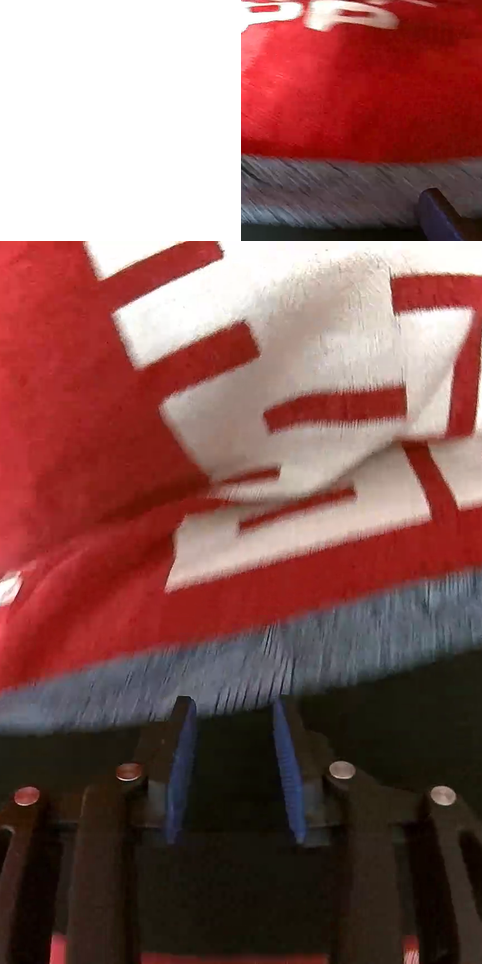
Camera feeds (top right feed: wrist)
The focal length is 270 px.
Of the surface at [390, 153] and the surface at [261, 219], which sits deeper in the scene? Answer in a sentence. The more distant is the surface at [390, 153].
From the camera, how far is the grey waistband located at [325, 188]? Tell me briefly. Approximately 13.2 cm.
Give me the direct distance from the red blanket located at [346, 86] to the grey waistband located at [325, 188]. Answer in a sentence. It's about 6.9 cm.
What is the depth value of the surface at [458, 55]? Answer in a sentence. It's roughly 17.5 cm from the lens.
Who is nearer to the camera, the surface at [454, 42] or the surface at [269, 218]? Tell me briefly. The surface at [269, 218].
